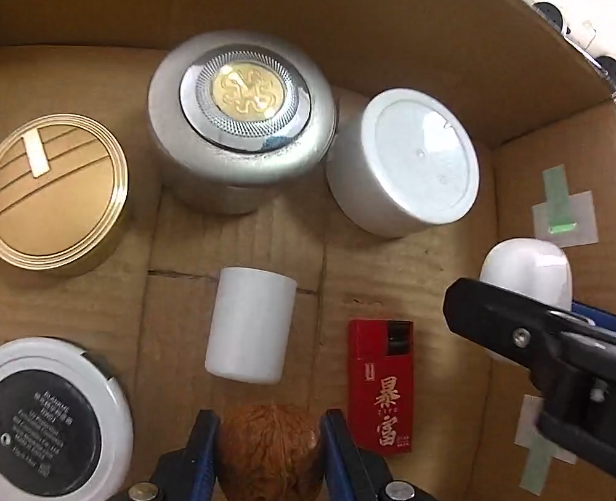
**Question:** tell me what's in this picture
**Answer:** a gripper is holding a brown, wrinkly, walnut-like object over a cardboard box with some round containers, a white cylinder and a red item with chinese characters in it.

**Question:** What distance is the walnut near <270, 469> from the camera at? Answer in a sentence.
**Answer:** I'd say 8.8 cm.

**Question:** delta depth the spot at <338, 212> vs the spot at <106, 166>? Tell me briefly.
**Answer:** 6.7 cm.

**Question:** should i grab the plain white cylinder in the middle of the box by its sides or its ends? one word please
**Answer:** sides

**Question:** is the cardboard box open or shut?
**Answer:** it's open, since you can see right down inside it.

